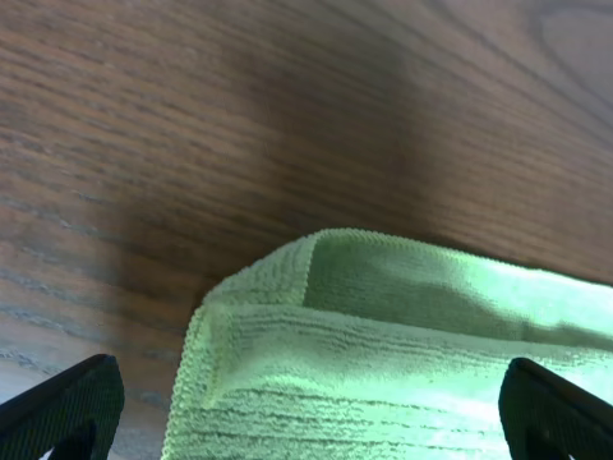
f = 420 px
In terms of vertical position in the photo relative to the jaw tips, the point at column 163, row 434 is further down.
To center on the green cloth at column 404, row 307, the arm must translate right.
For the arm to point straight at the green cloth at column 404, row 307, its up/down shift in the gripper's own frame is 3.5 centimetres down.
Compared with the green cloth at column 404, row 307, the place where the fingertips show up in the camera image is lower.
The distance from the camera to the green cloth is 17.7 centimetres.
